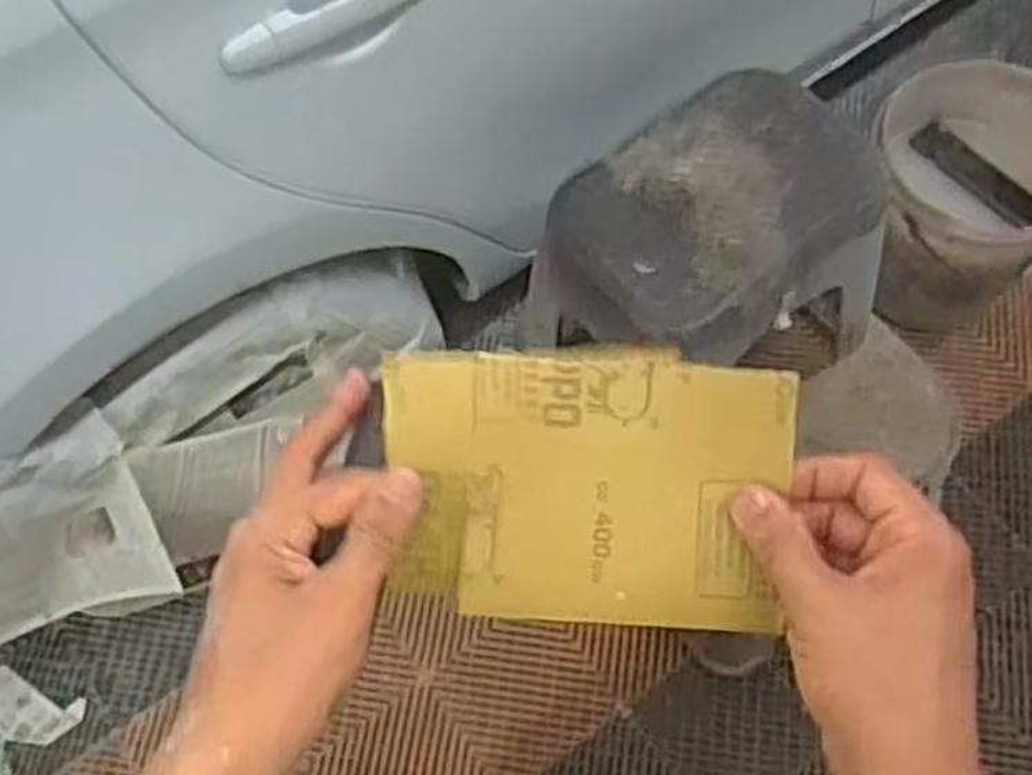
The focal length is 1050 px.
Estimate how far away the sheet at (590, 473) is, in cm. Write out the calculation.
Endpoints: (385, 462), (788, 486)
True size ~ 17.6 cm
Size in the image = sqrt((788 - 385)**2 + (486 - 462)**2) = 404 px
Distance from the camera = focal length * true size / size in the image = 1050 * 17.6 / 404 = 45.7 cm
